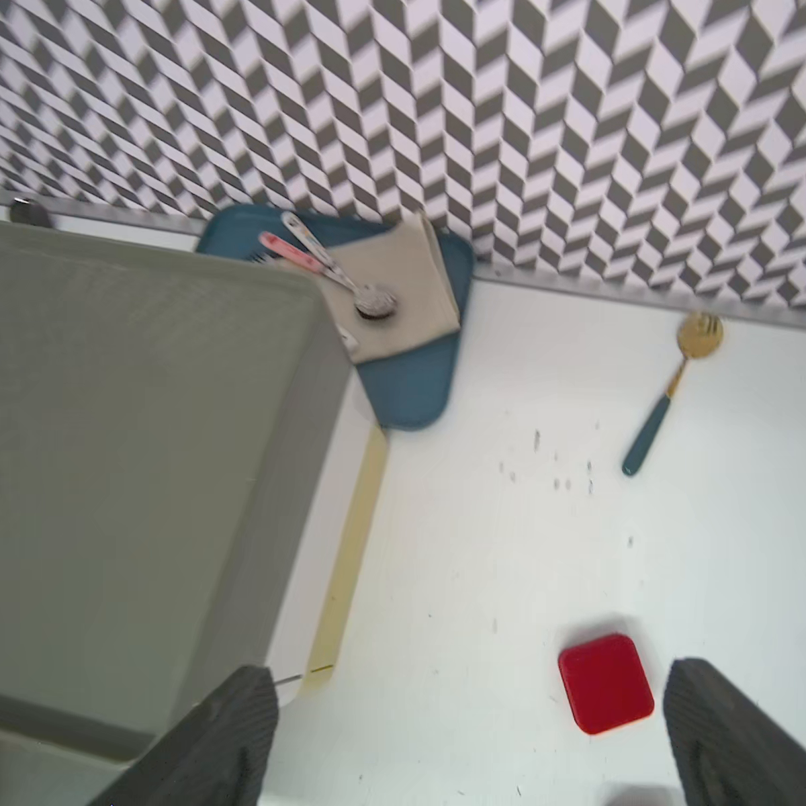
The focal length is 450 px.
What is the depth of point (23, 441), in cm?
19.8
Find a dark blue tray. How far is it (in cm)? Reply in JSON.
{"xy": [404, 381], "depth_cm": 45.0}
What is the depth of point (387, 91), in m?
0.36
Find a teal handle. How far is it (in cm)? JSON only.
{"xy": [646, 434], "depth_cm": 42.5}
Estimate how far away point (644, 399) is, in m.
0.45
